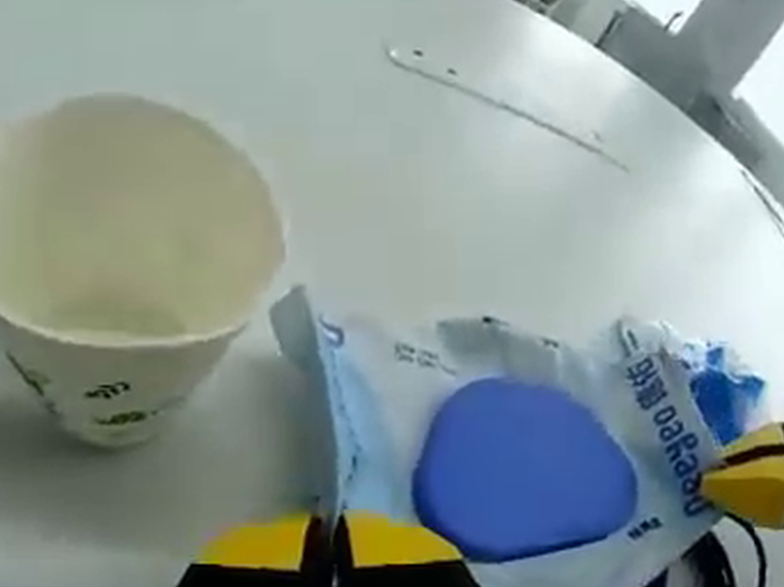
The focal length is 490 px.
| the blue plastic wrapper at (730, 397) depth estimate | 24 centimetres |
